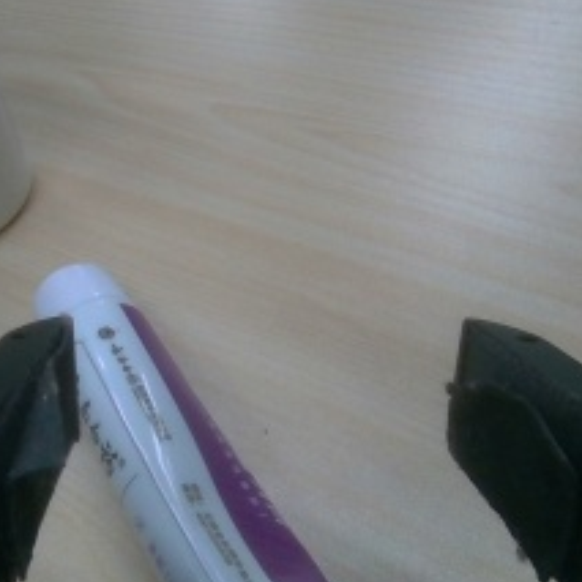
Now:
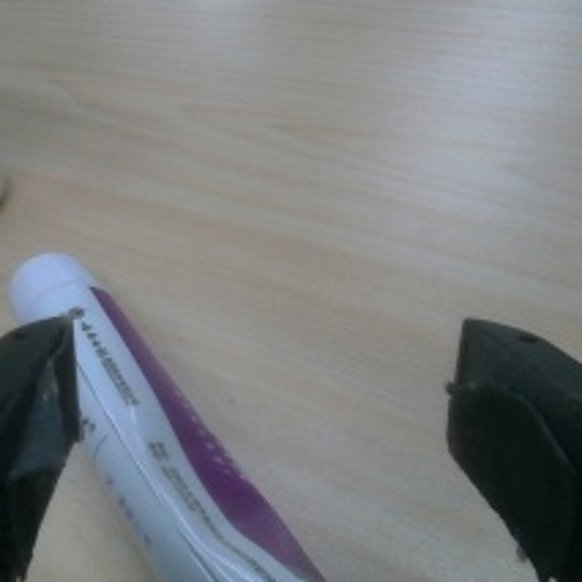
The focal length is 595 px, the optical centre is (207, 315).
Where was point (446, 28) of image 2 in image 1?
[496, 32]
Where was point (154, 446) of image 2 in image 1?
[187, 487]
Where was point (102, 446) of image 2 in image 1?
[132, 485]
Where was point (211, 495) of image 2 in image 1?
[248, 544]
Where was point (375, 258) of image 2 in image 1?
[418, 279]
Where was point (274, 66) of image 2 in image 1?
[313, 67]
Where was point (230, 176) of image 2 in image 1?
[265, 183]
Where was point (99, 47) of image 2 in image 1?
[130, 39]
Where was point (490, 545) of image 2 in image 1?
out of view
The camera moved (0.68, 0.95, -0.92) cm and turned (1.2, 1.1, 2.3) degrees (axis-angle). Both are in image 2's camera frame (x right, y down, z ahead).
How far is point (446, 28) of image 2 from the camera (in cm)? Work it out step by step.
Same point in image 1: (496, 32)
Lens distortion: small
Corrected for the turn = (496, 32) rotated by (-1.2, -1.1, -2.3) degrees = (468, 39)
Shift in x = 468 - 446 = 22 px
Pixels from centre = 468 - 207 = 261 px
Depth = (focal length × move right - pixels from centre × move ahead) / shift = (595 × 0.68 - 261 × (-0.92)) / 22 = (404.6 - (-240.12)) / 22 = 644.72 / 22 = 29.3 cm
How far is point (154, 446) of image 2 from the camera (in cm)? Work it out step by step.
Same point in image 1: (187, 487)
Lens distortion: small
Corrected for the turn = (187, 487) rotated by (-1.2, -1.1, -2.3) degrees = (183, 502)
Shift in y = 502 - 446 = 56 px
Pixels from centre = 502 - 315 = 187 px
Depth = (focal length × move down - pixels from centre × move ahead) / shift = (595 × 0.95 - 187 × (-0.92)) / 56 = (565.25 - (-172.04)) / 56 = 737.29 / 56 = 13.2 cm
